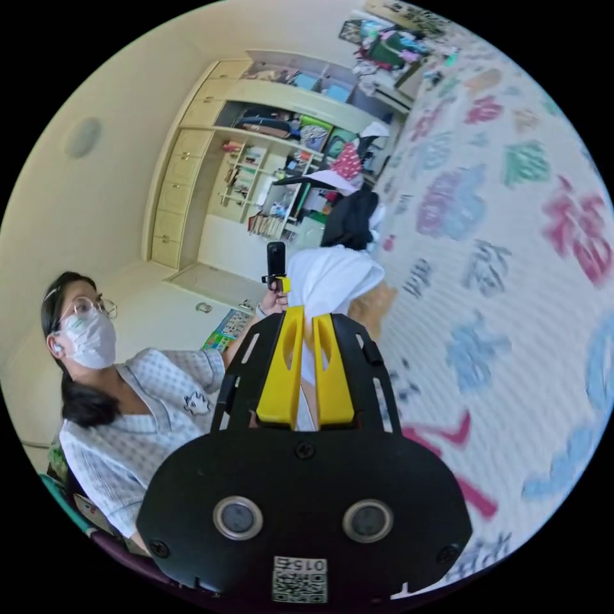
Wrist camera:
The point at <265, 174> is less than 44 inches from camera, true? no
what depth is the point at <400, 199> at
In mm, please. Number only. 428
